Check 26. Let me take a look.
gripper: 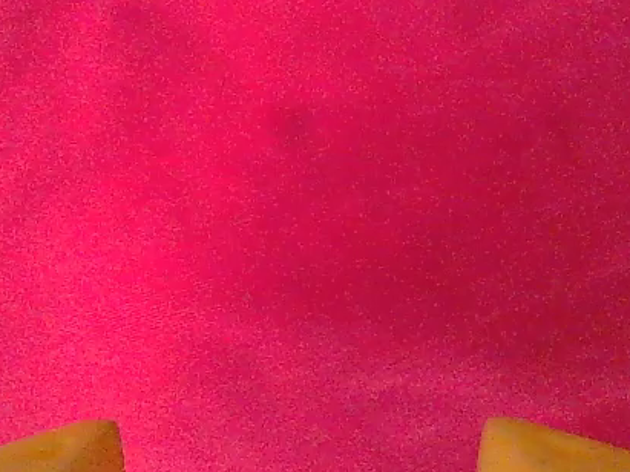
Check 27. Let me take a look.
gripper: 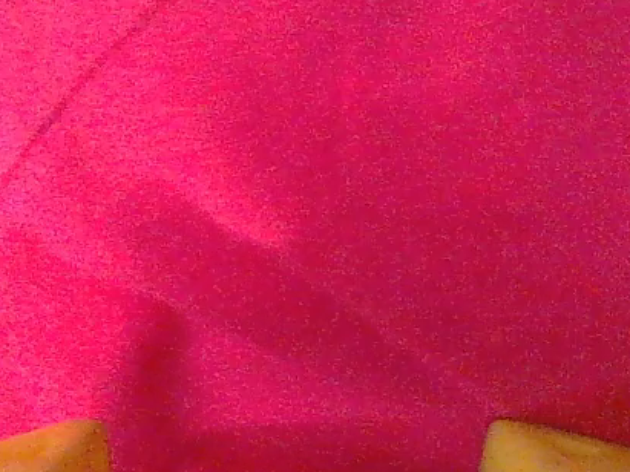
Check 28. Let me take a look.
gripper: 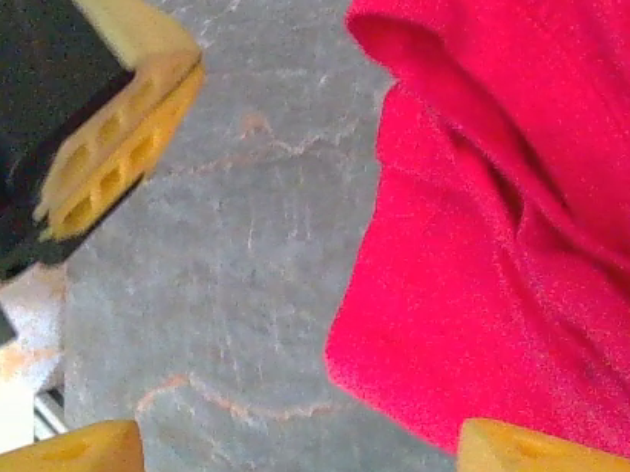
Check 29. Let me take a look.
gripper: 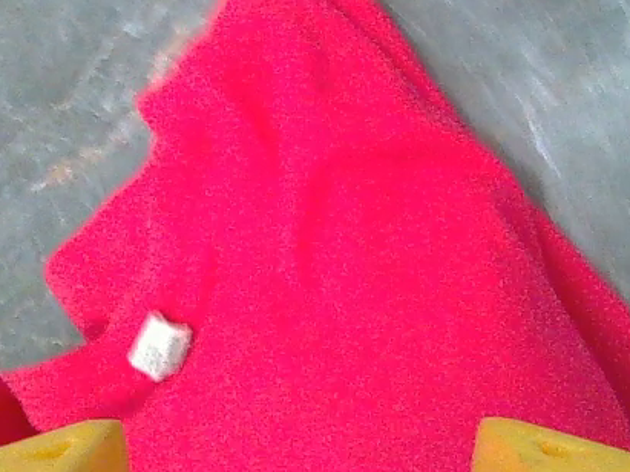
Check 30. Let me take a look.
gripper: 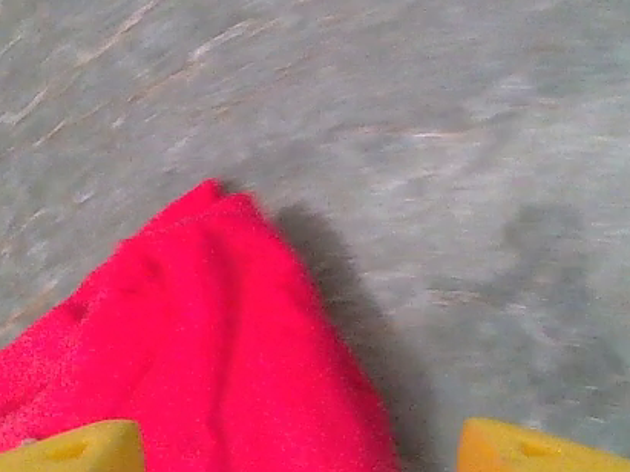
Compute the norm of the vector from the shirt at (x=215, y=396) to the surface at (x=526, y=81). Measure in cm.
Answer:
17
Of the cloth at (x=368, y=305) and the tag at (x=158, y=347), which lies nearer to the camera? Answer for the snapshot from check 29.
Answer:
cloth
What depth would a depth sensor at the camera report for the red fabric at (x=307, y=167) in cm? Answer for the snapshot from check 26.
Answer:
11
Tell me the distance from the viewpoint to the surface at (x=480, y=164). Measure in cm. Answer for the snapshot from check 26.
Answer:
10
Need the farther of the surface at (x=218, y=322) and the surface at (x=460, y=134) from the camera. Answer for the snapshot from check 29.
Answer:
surface at (x=218, y=322)
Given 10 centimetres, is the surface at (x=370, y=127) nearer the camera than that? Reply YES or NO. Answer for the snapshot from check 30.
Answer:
NO
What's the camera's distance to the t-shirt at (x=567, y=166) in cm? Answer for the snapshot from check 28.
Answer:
16
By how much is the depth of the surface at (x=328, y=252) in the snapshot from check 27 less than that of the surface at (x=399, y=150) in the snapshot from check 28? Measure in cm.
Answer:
11
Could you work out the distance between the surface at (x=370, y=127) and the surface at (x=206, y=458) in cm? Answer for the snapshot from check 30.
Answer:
14
